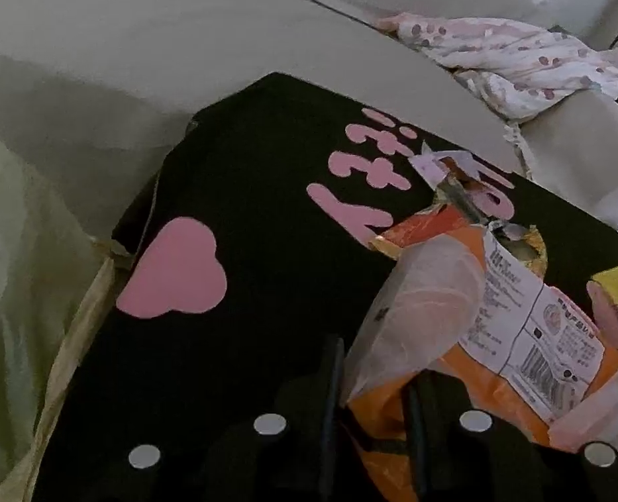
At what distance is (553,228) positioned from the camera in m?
0.399

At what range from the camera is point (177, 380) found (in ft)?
0.575

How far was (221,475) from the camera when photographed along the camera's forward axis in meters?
0.064

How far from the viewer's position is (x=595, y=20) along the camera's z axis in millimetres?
945

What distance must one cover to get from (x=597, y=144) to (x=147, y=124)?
0.711m

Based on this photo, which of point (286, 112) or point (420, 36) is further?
point (420, 36)

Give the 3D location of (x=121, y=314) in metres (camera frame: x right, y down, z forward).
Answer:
(-0.095, 0.031, 0.188)

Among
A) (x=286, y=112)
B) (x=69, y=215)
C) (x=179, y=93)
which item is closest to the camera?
(x=69, y=215)

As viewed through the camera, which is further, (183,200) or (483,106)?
(483,106)

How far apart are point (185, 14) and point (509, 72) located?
0.651 m

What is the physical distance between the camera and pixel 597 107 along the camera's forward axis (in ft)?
1.947

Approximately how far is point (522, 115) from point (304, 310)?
76.4 cm

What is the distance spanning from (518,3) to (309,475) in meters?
1.117

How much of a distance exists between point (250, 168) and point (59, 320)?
17.2 centimetres

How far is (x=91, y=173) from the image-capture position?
1.552 feet

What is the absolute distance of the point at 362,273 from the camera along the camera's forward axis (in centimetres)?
25.8

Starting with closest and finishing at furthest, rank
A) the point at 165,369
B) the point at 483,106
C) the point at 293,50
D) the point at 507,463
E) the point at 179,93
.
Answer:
the point at 507,463 < the point at 165,369 < the point at 179,93 < the point at 293,50 < the point at 483,106

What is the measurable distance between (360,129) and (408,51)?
0.529 metres

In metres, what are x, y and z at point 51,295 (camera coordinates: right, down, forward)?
(-0.137, 0.023, 0.182)

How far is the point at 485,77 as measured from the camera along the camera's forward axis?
2.496 ft

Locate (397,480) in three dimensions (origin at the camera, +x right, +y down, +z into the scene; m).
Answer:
(0.023, 0.065, 0.100)

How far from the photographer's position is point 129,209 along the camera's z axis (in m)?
0.474

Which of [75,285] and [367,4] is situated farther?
[367,4]
